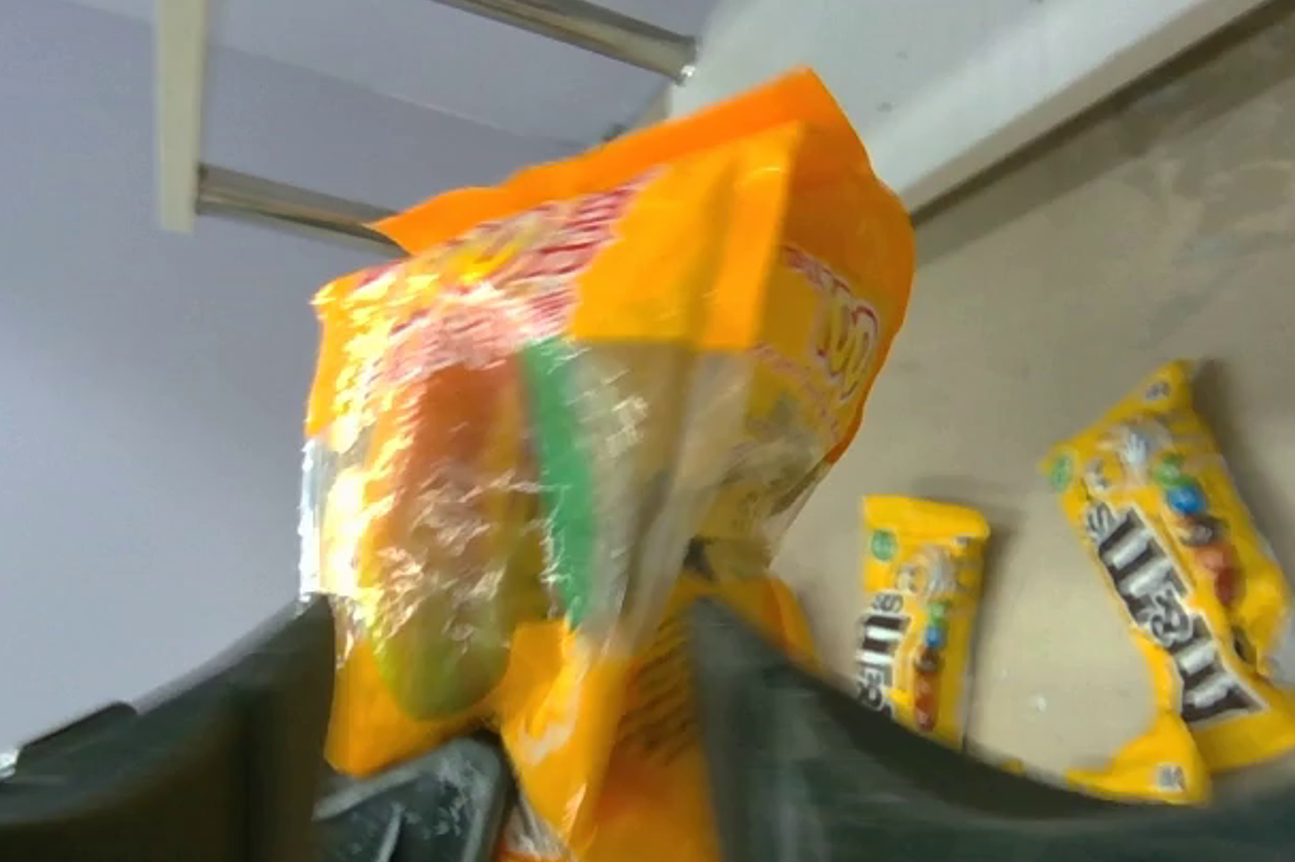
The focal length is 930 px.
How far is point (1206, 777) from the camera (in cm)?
27.4
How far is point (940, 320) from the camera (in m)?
0.431
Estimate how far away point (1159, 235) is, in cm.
33.3
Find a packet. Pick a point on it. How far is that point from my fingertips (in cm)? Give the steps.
Where the fingertips would meet: pixel (514, 612), depth ≈ 15.0 cm
Packet: pixel (1155, 511), depth ≈ 29.6 cm
Ahead = object depth - fingertip depth = 29.6 - 15.0 = 14.6 cm
Right of the fingertips ≈ 20.5 cm
Down from the fingertips ≈ -1.7 cm
Straight-line distance = √(ahead² + right² + down²) = √(14.6² + 20.5² + (-1.7)²) = 25.2 cm
